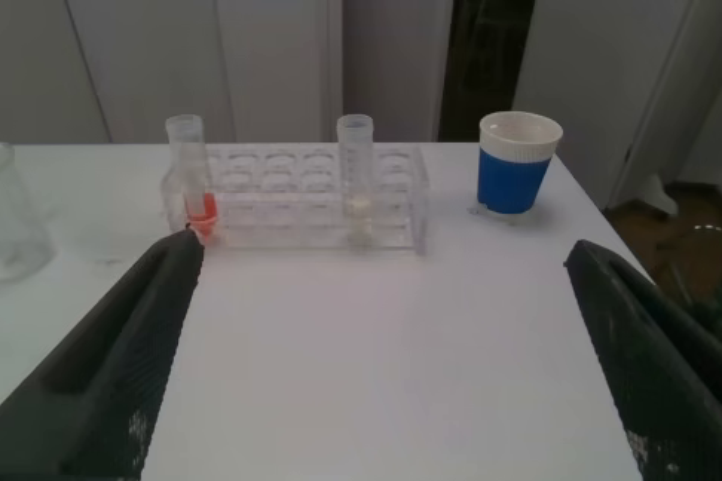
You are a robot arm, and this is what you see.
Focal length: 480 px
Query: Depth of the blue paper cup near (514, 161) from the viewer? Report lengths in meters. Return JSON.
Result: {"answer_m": 0.454}
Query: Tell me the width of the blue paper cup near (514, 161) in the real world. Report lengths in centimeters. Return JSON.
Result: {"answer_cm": 6.4}
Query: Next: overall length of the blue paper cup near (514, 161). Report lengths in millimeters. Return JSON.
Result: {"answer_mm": 103}
